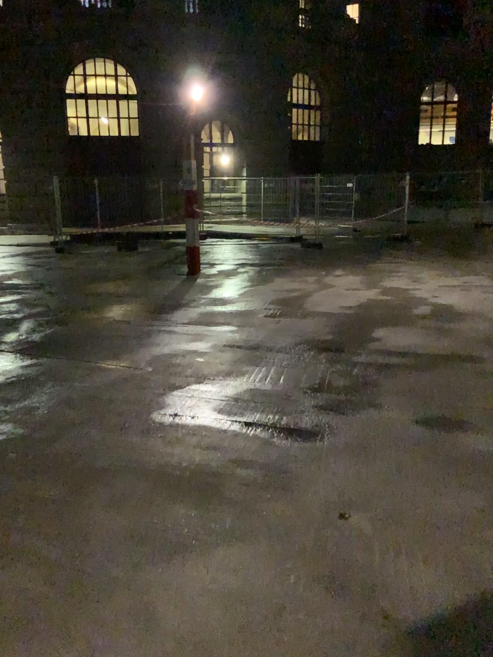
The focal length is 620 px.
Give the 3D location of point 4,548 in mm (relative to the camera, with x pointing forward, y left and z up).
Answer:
(2369, 928, -845)

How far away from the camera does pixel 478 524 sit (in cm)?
254

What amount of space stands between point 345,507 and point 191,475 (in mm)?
774

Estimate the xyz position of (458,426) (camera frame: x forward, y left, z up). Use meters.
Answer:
(3.67, -1.26, -0.58)

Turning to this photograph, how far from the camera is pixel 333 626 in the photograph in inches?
76.2

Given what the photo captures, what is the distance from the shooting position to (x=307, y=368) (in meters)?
4.94

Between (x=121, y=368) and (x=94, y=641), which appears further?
(x=121, y=368)

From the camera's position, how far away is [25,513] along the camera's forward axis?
2632mm

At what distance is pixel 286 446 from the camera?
3.39 metres

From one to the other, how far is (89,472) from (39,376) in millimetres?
1840

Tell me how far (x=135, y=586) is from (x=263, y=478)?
3.24 feet

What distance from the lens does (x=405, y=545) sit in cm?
239

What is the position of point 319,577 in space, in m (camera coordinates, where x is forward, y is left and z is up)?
(2.19, -0.26, -0.88)

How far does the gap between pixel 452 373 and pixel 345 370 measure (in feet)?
2.66

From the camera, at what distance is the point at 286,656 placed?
1819 mm

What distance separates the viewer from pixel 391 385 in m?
4.50

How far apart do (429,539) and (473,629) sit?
20.8 inches

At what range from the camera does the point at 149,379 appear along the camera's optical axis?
4628 millimetres

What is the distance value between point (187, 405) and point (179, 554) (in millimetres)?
1758
